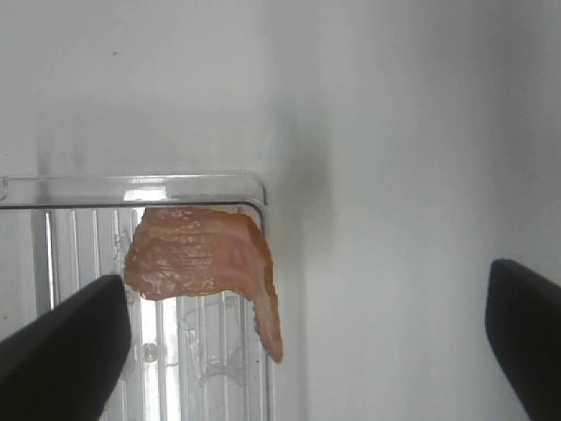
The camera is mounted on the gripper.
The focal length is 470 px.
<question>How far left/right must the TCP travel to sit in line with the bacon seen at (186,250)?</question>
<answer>Estimate: 57 mm left.</answer>
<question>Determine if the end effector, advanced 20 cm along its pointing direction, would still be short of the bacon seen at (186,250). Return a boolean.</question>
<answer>False</answer>
